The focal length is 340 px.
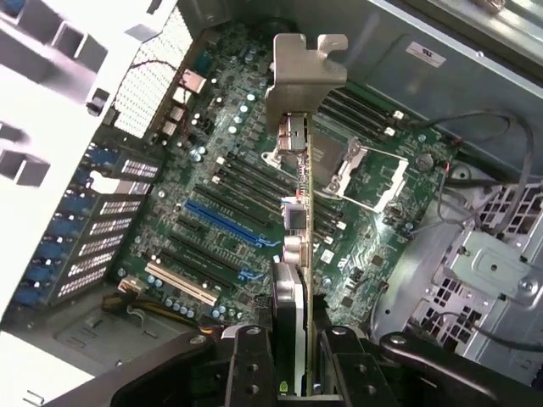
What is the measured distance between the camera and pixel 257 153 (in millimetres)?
375

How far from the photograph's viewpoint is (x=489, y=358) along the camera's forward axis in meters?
0.306

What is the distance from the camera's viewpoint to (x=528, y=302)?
30.7 centimetres

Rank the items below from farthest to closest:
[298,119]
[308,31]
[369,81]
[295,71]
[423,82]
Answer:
[369,81], [308,31], [423,82], [298,119], [295,71]

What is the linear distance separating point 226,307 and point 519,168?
0.362 m

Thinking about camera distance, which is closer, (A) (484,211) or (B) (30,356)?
(B) (30,356)

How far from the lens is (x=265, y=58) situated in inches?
14.57

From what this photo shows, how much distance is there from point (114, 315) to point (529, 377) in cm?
39.9

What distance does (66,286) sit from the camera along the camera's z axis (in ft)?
0.949

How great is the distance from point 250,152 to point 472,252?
0.241 m

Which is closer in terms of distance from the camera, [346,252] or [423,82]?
[423,82]

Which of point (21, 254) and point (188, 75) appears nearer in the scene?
point (21, 254)

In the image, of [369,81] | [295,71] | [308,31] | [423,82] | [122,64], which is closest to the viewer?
[295,71]

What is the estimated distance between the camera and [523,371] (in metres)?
0.310

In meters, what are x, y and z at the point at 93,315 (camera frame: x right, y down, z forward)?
(-0.163, 0.099, 0.305)

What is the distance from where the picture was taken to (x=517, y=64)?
0.230 m

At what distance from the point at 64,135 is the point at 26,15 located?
0.124 metres

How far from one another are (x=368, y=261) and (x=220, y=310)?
0.176m

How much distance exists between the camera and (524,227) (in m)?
0.318

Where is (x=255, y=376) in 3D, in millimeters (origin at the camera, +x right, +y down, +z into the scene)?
(-4, 41, 80)

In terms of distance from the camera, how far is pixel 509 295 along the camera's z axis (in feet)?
1.002

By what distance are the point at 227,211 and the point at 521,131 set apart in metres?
0.293

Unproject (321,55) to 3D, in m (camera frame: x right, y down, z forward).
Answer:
(0.018, -0.053, 0.115)
